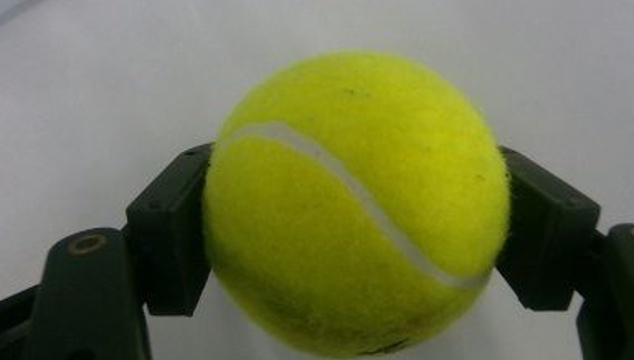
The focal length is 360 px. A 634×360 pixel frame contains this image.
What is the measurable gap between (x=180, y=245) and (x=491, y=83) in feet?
0.394

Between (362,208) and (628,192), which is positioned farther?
(628,192)

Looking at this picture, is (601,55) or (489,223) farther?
(601,55)

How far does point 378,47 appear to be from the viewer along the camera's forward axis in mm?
134

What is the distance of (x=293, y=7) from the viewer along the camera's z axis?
13.6 centimetres

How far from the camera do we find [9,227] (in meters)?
0.138

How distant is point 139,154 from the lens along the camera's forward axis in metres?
0.137

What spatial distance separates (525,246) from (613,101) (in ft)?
0.304

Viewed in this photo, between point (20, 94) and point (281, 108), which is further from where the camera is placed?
point (20, 94)

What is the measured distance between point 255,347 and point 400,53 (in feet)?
0.397

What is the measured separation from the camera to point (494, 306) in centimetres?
12.8

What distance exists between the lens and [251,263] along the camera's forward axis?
0.061m

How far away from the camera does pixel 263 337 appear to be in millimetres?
131

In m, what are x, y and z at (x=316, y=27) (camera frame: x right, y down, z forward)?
(0.000, -0.058, 0.136)

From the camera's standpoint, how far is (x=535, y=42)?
0.131 metres

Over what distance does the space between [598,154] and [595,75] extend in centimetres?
2.9

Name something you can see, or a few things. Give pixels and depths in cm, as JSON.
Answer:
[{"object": "yellow tennis ball", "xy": [354, 202], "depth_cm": 5.4}]

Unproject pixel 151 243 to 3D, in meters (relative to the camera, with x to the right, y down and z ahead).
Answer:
(-0.032, 0.012, 0.069)
